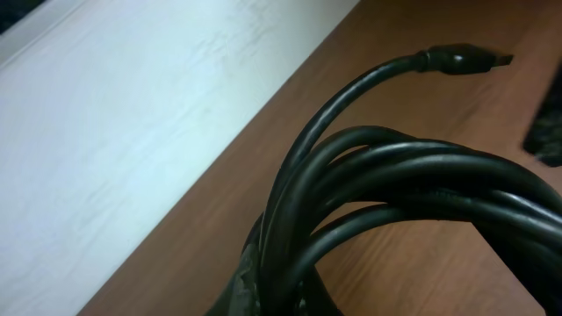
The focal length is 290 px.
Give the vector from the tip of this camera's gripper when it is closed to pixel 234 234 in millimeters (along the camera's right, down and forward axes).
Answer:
(-83, 101, 410)

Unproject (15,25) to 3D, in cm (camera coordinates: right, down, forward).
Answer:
(-38.3, -19.2, 40.7)

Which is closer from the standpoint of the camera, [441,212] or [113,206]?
[441,212]

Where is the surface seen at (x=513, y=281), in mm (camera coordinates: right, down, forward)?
(237, 126, 289)

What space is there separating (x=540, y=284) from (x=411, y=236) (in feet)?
0.986

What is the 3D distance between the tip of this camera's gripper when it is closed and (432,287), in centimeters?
30.3

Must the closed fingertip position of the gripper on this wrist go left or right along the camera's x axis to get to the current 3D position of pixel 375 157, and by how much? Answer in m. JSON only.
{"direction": "right", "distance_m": 0.028}

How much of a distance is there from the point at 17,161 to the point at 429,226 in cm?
60.9

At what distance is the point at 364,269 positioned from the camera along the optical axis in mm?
364

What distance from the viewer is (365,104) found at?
1.788 feet

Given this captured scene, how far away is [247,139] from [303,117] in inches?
5.59

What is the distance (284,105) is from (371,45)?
0.241 meters

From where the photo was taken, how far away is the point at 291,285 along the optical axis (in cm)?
6.9

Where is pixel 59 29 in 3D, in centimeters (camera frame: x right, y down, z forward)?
(-33.4, -19.4, 42.3)

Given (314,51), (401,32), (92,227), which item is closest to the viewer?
(92,227)

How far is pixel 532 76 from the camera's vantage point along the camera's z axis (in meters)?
0.414

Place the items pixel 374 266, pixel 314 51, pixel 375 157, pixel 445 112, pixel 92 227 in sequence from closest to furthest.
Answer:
pixel 375 157 → pixel 374 266 → pixel 445 112 → pixel 92 227 → pixel 314 51

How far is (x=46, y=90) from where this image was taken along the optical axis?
435 millimetres

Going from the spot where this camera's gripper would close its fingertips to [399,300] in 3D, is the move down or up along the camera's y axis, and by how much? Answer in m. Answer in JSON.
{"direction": "down", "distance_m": 0.130}

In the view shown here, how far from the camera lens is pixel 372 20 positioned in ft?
2.332

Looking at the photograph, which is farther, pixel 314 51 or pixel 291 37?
pixel 314 51

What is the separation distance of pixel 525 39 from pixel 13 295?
0.962m

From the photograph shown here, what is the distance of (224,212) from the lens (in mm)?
550

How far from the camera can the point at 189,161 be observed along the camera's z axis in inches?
24.55

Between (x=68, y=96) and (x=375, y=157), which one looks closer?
(x=375, y=157)

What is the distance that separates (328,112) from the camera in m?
0.089

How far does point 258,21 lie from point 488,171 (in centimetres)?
63.8
